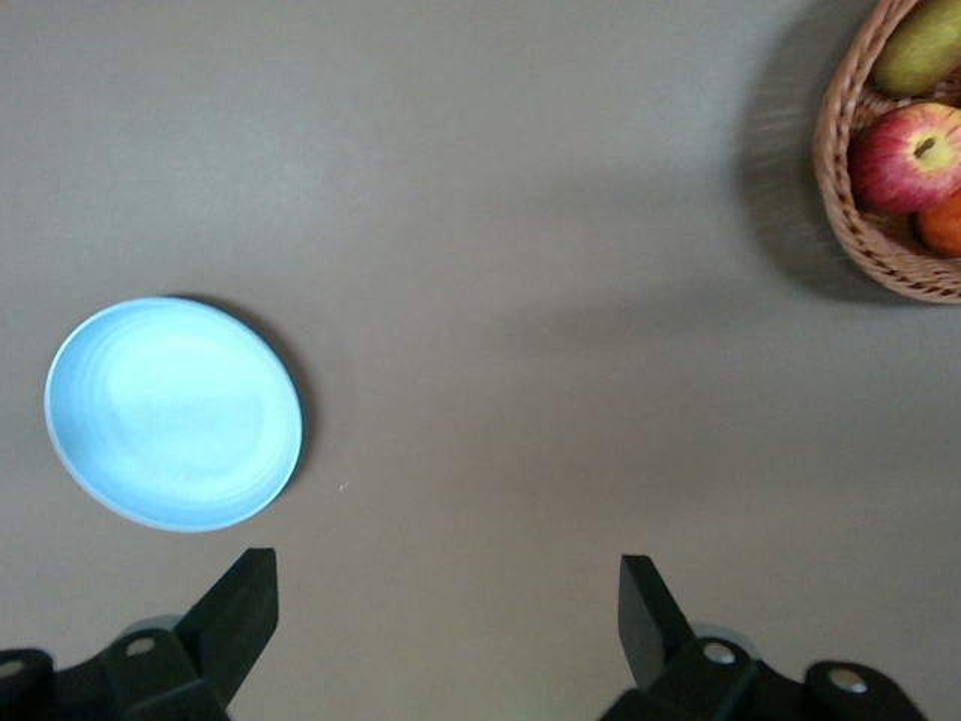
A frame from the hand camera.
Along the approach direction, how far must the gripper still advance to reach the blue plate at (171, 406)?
Approx. 31.4 centimeters
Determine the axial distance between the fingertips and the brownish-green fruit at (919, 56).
Approx. 23.2 centimeters
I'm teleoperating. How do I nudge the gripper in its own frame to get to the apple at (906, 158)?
Right 29.0 centimeters, up 18.1 centimeters, forward 23.7 centimeters
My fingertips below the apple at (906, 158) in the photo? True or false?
True
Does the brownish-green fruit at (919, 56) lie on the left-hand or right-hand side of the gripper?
Right
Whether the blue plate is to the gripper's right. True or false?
False
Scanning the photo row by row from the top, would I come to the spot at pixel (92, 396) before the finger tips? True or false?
True
